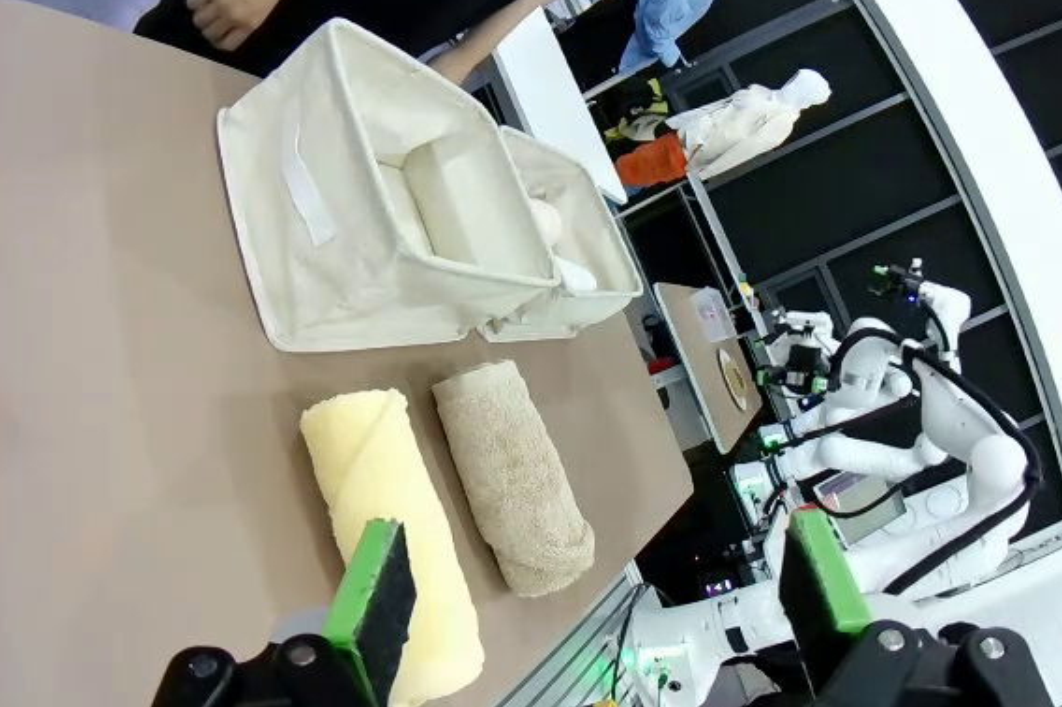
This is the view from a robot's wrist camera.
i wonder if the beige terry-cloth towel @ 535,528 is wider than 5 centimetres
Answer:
yes
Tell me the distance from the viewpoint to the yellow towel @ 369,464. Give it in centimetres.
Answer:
42 centimetres
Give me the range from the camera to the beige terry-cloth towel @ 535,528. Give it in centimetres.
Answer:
56 centimetres
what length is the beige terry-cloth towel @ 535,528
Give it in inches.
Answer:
8 inches
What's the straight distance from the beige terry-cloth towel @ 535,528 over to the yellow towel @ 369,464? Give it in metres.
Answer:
0.19 metres
